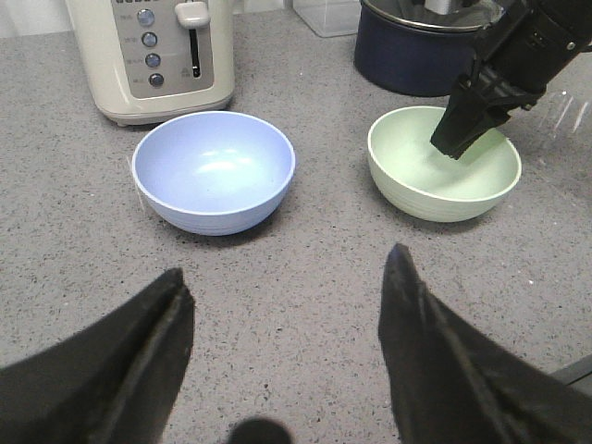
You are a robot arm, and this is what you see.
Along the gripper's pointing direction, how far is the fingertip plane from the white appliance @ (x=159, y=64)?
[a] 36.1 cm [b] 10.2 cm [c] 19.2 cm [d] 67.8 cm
a
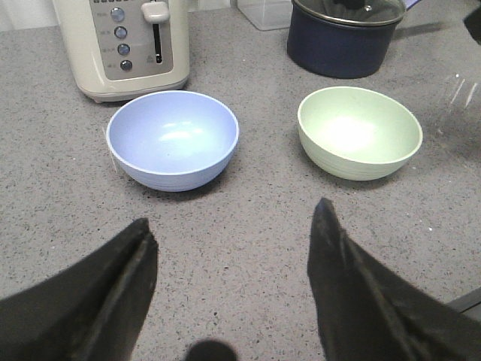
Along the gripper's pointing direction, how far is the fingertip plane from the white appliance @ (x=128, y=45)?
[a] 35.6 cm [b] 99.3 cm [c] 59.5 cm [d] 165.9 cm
a
